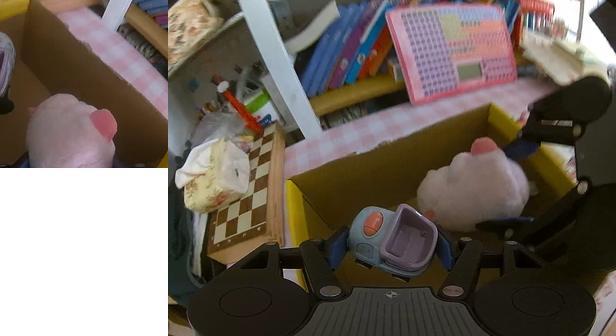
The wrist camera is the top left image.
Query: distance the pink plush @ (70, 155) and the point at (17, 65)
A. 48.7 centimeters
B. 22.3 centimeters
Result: B
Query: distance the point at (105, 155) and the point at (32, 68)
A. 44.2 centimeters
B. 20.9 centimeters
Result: B
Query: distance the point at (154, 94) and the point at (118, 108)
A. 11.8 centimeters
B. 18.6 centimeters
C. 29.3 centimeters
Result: B
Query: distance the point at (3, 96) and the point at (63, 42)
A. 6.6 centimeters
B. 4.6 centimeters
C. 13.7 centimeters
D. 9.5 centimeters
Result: D
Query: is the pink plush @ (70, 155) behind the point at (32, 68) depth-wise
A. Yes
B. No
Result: B
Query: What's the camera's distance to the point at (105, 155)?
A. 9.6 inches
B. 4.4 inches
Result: B
